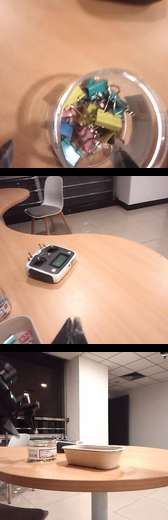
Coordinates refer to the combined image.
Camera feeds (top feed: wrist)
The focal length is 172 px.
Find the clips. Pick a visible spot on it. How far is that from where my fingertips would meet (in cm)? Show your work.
Where the fingertips would meet: at (63, 146), depth ≈ 9.5 cm
Clips: at (107, 119), depth ≈ 16.9 cm
Ahead = object depth - fingertip depth = 16.9 - 9.5 = 7.4 cm
Right of the fingertips ≈ 3.6 cm
Down from the fingertips ≈ 0.4 cm
Straight-line distance = √(ahead² + right² + down²) = √(7.4² + 3.6² + 0.4²) = 8.2 cm
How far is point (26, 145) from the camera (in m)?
0.176
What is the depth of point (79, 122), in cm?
17.8
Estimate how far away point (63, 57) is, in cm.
20.6
